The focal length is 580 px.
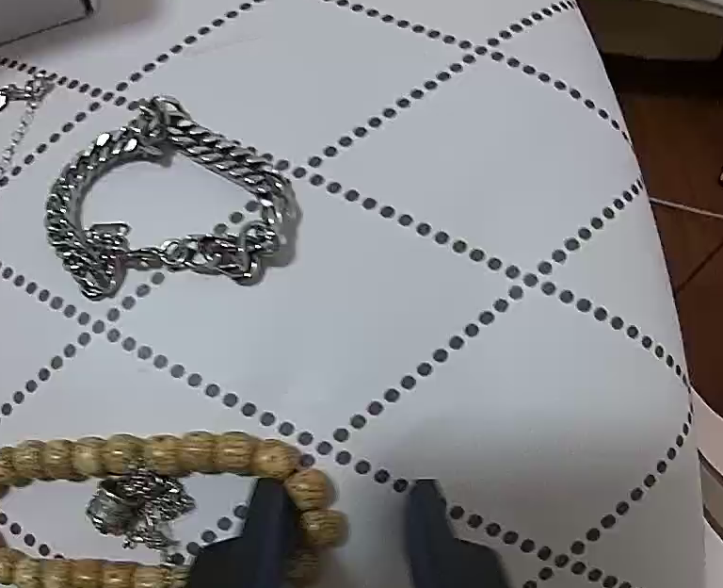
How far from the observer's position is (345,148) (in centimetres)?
14.5

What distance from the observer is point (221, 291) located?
0.14 meters

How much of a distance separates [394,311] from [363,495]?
0.140 feet

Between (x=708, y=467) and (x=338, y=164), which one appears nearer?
(x=338, y=164)

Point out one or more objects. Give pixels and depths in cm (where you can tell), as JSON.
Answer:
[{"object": "small silver charm", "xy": [136, 511], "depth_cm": 12.1}, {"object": "thick silver chain bracelet", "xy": [169, 207]}, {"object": "wooden bead bracelet", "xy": [123, 457]}]

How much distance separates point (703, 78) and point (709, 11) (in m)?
0.21

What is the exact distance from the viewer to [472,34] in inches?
6.10

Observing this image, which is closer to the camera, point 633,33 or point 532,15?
point 532,15

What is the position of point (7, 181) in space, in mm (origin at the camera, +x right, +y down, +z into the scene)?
(-101, -35, 142)

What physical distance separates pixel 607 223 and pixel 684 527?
81mm

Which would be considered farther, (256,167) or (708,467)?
(708,467)

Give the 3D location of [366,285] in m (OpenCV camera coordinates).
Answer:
(0.001, -0.002, 0.136)

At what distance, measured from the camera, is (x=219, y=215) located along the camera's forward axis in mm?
140

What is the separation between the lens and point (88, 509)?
0.397 feet

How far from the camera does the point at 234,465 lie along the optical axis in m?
0.12

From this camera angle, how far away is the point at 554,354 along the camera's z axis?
132mm

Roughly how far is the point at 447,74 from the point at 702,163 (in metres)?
0.65

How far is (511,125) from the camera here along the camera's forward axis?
0.15 metres
